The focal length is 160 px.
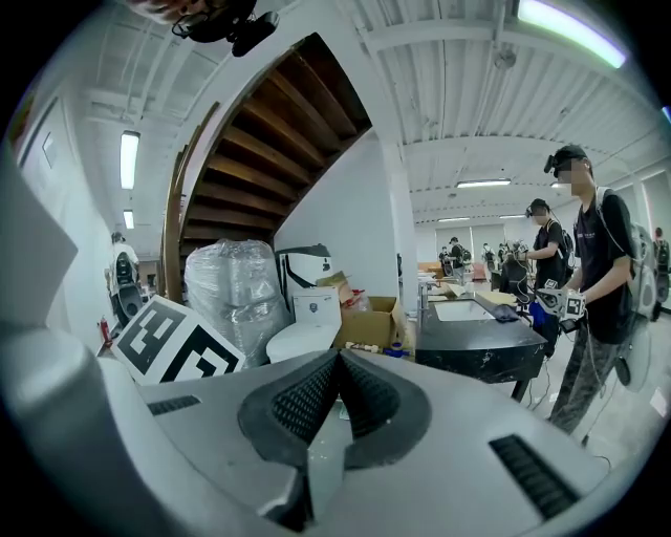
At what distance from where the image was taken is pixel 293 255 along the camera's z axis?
185.2 centimetres

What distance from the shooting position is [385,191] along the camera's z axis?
6.671 feet

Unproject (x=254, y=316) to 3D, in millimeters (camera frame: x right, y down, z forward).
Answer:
(-682, 390, 1192)

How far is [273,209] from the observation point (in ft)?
7.60

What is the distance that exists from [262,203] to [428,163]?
361.5 centimetres

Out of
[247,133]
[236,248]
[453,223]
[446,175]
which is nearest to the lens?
[236,248]

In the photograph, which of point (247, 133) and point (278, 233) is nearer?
point (247, 133)

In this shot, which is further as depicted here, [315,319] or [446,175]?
[446,175]

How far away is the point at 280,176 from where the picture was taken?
2034 millimetres

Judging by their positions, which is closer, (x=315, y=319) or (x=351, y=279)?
(x=315, y=319)

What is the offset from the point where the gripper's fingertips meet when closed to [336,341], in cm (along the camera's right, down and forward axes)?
(-0.7, 76.3, 158.5)

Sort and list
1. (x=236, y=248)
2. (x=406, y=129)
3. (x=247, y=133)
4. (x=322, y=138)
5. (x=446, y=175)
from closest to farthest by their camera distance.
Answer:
(x=236, y=248)
(x=247, y=133)
(x=322, y=138)
(x=406, y=129)
(x=446, y=175)

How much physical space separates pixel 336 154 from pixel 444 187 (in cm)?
375.3

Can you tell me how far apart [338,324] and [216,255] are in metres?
1.22

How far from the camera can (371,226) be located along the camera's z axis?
2.12 metres

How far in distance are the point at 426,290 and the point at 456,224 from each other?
6912 millimetres

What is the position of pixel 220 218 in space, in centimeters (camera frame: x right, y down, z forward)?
(-157.0, -67.5, 181.1)

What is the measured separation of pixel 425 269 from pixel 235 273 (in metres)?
7.27

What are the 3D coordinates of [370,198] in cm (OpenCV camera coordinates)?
(46.8, -98.3, 210.1)

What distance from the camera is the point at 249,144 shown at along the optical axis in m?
1.31

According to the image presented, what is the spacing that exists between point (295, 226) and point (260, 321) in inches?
69.31

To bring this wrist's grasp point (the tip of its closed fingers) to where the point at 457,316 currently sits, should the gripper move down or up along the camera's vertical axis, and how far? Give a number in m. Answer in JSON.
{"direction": "down", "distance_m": 0.257}

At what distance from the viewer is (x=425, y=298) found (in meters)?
1.13

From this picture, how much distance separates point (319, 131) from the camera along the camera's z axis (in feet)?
5.55

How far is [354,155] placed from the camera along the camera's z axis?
83.14 inches

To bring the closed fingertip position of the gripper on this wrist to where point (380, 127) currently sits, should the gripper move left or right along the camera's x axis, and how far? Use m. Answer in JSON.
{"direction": "right", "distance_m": 0.613}

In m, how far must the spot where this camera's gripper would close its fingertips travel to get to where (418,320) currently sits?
1.02
